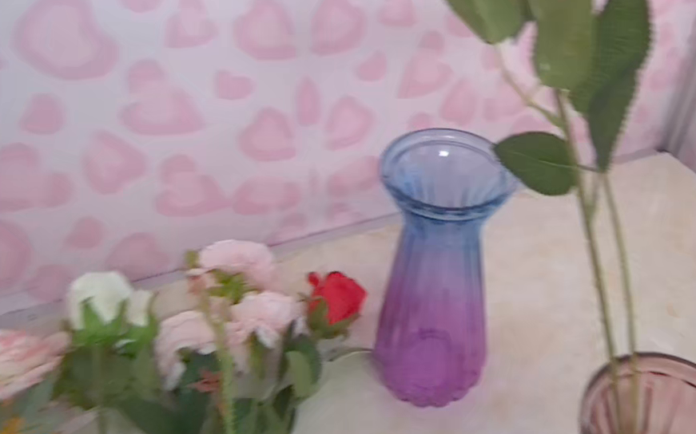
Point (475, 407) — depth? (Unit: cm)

49.1 cm or so.

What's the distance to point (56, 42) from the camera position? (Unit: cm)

50.1 cm.

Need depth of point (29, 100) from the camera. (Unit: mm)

I'd estimate 522 mm.

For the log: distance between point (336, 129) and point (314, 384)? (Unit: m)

Looks like 0.260 m.

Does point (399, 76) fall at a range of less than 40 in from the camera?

yes

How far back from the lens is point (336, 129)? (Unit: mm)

I'd say 624 mm.

